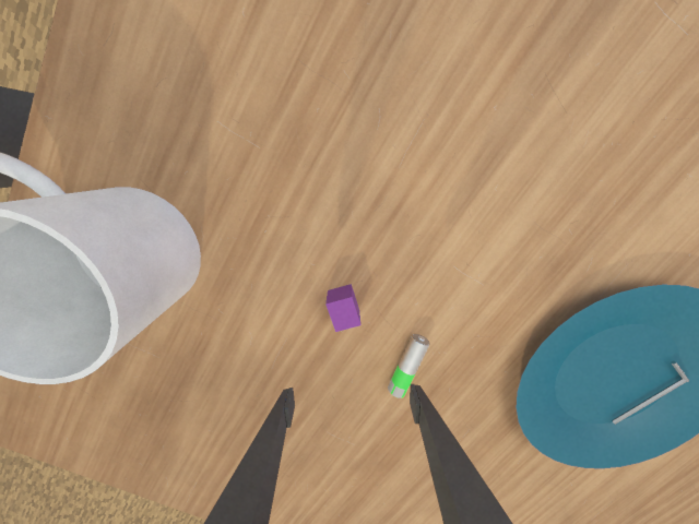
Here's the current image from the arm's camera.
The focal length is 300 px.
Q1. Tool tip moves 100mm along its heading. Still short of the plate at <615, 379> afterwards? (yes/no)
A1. no

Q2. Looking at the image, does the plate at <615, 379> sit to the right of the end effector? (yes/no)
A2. yes

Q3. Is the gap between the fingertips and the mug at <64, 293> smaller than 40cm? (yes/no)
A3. yes

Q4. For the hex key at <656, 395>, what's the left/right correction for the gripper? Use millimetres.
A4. right: 244

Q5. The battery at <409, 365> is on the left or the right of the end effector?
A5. right

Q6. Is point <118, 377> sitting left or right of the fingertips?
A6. left

